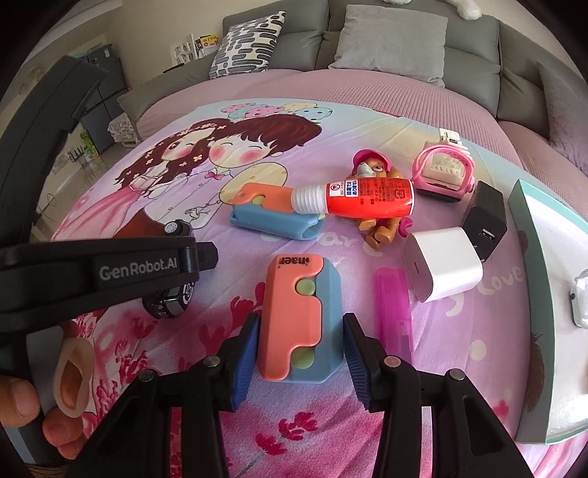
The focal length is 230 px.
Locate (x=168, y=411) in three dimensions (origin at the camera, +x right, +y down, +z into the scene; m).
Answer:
(-0.049, 0.057, 0.060)

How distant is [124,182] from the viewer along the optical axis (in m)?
0.259

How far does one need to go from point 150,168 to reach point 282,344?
0.323 meters

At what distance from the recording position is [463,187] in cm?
15.1

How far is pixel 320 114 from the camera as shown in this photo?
0.281m

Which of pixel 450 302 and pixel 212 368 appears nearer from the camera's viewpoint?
pixel 212 368

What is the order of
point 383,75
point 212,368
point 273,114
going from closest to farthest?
1. point 212,368
2. point 273,114
3. point 383,75

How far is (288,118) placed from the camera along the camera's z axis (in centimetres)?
28.1

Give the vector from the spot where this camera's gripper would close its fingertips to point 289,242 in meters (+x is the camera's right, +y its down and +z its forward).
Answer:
(-0.007, -0.048, 0.028)

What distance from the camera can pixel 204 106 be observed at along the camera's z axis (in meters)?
0.420

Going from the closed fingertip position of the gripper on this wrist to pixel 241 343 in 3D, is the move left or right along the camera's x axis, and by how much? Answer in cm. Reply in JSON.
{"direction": "left", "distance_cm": 2.5}

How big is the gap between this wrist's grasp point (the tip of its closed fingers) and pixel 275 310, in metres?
0.026

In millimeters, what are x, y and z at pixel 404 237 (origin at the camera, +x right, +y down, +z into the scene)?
(74, -16, 144)

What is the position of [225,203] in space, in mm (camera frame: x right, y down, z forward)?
(-65, -51, 193)

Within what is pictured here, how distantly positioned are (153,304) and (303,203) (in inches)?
4.43

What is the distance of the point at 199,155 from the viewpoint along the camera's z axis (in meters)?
0.254

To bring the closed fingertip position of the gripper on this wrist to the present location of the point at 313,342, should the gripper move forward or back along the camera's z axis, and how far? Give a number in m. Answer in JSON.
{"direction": "back", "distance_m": 0.029}

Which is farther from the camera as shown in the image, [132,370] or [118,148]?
[118,148]

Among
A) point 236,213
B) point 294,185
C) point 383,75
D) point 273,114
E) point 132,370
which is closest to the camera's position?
point 132,370

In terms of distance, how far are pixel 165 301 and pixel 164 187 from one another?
0.174m

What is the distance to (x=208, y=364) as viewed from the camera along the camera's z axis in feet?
0.243

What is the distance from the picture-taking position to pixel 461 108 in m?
0.335

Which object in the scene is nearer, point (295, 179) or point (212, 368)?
point (212, 368)

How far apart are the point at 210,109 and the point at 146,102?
0.973 m

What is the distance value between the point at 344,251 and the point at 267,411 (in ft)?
0.357

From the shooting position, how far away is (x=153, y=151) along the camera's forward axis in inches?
11.56

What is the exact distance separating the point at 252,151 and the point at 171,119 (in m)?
0.750
